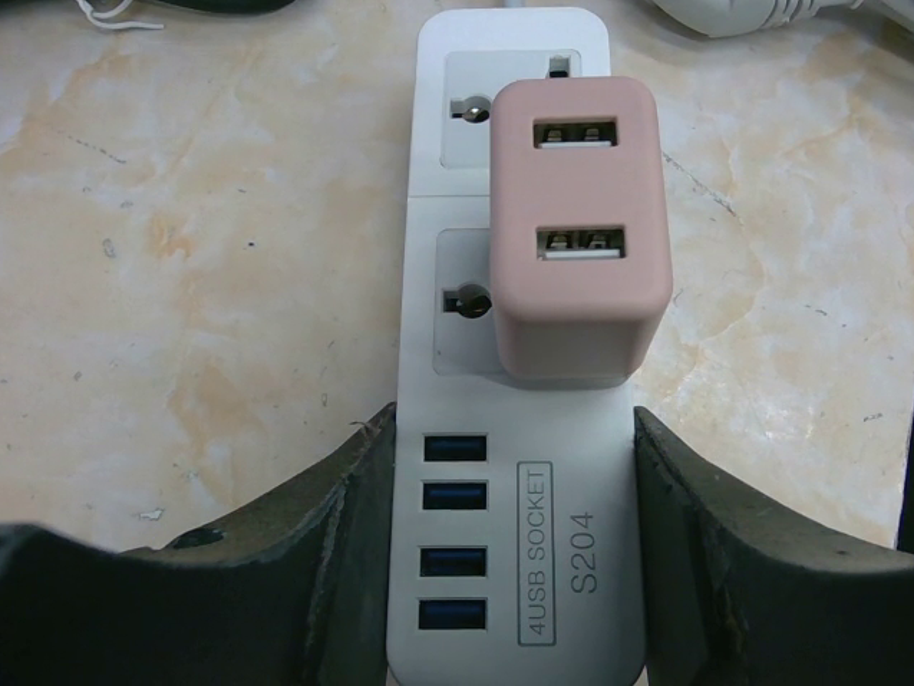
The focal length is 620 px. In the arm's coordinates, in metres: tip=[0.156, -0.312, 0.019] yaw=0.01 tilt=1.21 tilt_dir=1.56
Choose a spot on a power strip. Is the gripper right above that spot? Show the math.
Power strip: pixel (514, 546)
Where the gripper would land: (517, 422)
Gap right in the image ≈ -0.001 m
Gap up in the image ≈ -0.029 m
Image right, in the arm's axes = (cos(yaw), sin(yaw)) = (cos(0.01), sin(0.01)) = (1.000, 0.010)
Image up, in the arm's axes = (-sin(yaw), cos(yaw)) = (-0.010, 1.000)
Move = gap right × image right + gap up × image up = -0.001 × (1.000, 0.010) + (-0.029) × (-0.010, 1.000) = (-0.001, -0.029) m
New position = tip + move = (0.156, -0.312) + (-0.001, -0.029) = (0.155, -0.341) m
Length of the move = √((-0.001)² + (-0.029)²) = 0.029 m
Lined up (within 0.02 m)? 0.029 ≥ 0.02, so no
